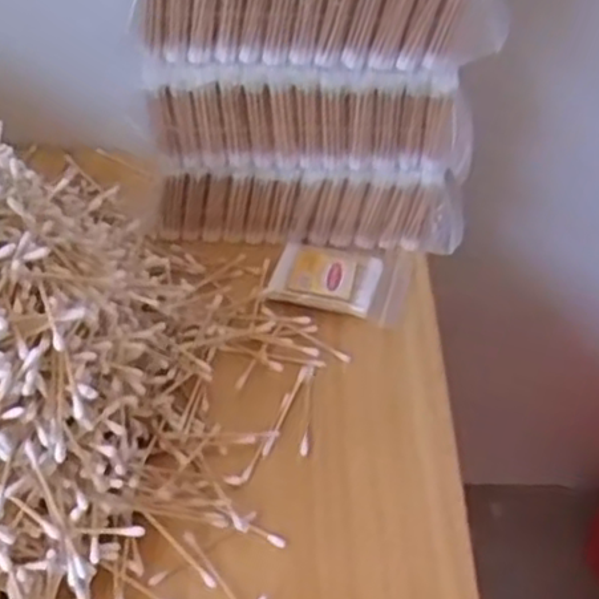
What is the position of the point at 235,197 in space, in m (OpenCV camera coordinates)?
(-0.048, -0.074, 0.626)

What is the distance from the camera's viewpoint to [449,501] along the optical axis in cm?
52.6

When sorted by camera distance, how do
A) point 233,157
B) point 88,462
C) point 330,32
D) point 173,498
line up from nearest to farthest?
point 88,462, point 173,498, point 330,32, point 233,157

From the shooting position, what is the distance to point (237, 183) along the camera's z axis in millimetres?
617

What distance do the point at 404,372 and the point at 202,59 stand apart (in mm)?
247

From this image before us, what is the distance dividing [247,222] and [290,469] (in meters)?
0.210

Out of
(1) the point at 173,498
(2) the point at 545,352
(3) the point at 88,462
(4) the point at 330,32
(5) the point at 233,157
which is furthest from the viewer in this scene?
(2) the point at 545,352

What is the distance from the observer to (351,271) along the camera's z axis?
2.046 ft

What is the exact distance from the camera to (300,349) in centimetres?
57.6

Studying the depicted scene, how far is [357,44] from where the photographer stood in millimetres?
550

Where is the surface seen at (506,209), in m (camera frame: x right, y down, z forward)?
(0.188, -0.081, 0.801)

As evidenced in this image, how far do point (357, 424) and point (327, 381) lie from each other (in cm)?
3.5

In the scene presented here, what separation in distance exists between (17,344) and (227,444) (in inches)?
6.73

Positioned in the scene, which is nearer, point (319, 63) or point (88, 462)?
point (88, 462)

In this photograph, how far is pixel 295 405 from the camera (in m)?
0.551

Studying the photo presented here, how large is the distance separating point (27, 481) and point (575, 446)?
31.63 inches

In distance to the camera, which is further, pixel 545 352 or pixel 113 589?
pixel 545 352

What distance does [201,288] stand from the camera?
2.033 feet

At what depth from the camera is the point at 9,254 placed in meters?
0.403

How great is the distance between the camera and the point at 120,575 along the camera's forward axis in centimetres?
44.8

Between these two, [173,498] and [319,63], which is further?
[319,63]

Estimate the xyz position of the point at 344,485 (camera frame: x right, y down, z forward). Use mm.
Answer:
(26, 114, 518)

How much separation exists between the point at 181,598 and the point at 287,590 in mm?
58
